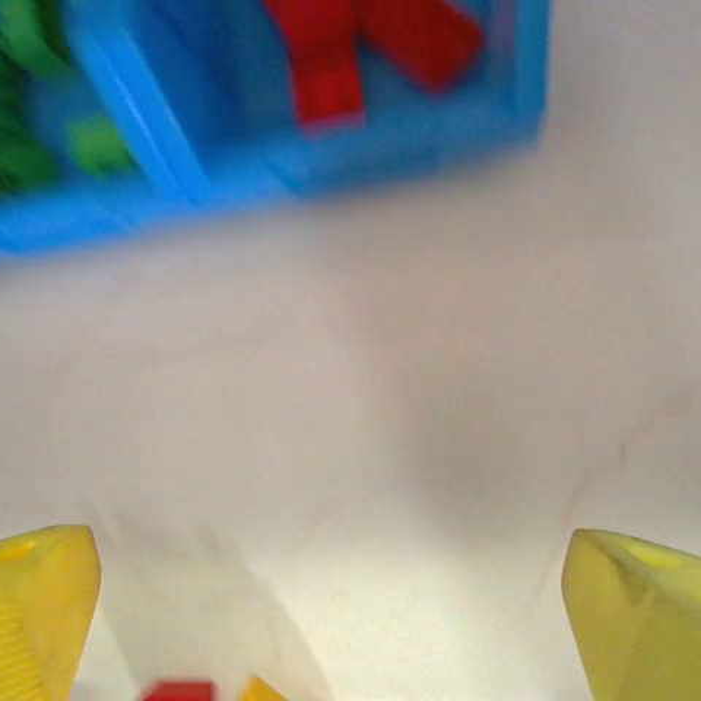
**Aligning with the red lego at (433, 40). Lateral correction? Vertical correction in centimetres? Tell me briefly.**
4.7 cm right and 8.2 cm up, then it's aligned.

**The red lego at (433, 40) — how far ahead of the fingertips along the approach axis in centimetres? Tell me briefly.**
Roughly 23.2 cm ahead of the tips.

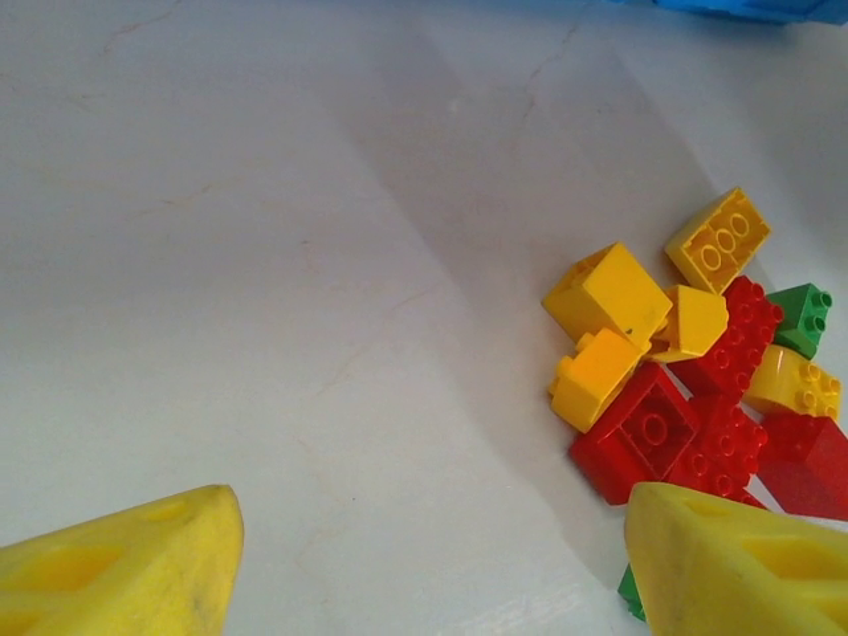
**The green brick at (804, 305) — how far ahead of the fingertips along the approach axis in centimetres? Tell me briefly.**
Roughly 17.6 cm ahead of the tips.

